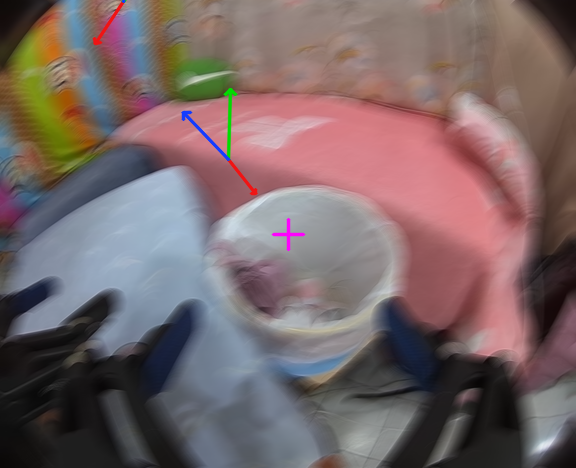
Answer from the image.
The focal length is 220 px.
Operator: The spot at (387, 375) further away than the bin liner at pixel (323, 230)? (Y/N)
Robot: Y
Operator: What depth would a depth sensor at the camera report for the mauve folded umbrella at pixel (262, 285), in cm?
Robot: The camera is 31.8 cm from the mauve folded umbrella at pixel (262, 285).
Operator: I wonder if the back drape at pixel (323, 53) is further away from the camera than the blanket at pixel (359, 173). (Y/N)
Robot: Y
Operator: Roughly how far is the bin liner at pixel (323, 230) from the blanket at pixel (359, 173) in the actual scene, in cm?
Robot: roughly 12.3 cm
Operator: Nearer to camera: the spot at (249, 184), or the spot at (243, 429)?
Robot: The spot at (243, 429) is closest.
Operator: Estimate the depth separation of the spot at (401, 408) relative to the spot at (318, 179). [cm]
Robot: 29.5 cm behind.
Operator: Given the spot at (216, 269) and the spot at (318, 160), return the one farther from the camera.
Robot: The spot at (318, 160), I'd say.
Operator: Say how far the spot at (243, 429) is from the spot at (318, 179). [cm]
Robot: approx 36.9 cm
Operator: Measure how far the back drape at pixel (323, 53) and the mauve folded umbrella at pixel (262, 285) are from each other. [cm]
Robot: Looks like 96.7 cm.
